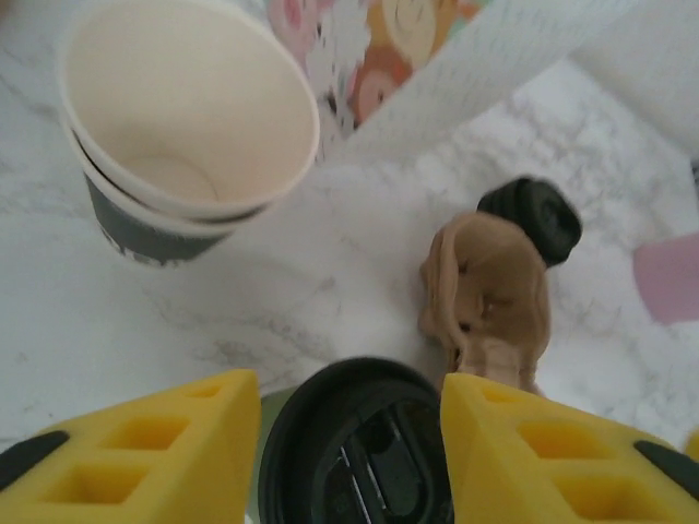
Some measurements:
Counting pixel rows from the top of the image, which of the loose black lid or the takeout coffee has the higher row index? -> the takeout coffee
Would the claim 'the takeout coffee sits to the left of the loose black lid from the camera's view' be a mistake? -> no
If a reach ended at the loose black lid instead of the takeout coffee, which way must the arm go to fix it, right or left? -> left
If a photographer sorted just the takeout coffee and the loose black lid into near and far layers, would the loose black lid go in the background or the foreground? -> the background
